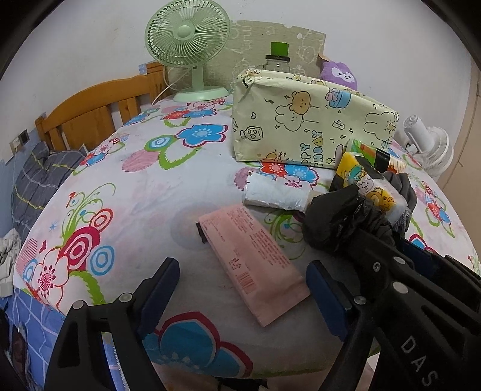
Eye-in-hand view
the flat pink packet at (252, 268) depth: 110 millimeters
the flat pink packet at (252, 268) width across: 39 millimeters
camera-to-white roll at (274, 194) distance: 146 millimeters
